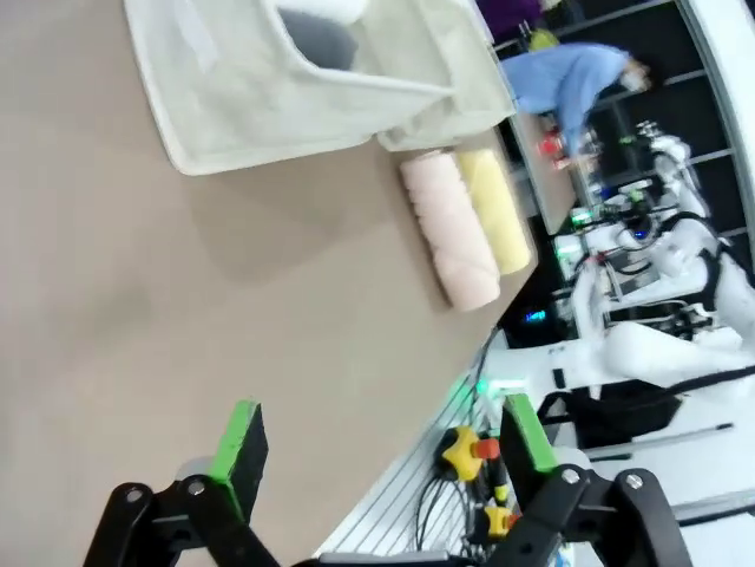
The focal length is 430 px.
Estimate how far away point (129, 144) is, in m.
0.259
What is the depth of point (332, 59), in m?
0.371
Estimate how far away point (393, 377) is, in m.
0.452
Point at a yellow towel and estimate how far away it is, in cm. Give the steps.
Position in the image: (480, 165)
Edge pixels: (475, 151), (518, 270)
Span in the image = √((518 - 475)² + (270 - 151)²) = 127 px
True span ≈ 21.0 cm
Distance from the camera = focal length × true span / span in the image = 430 × 21.0 / 127 = 71.1 cm
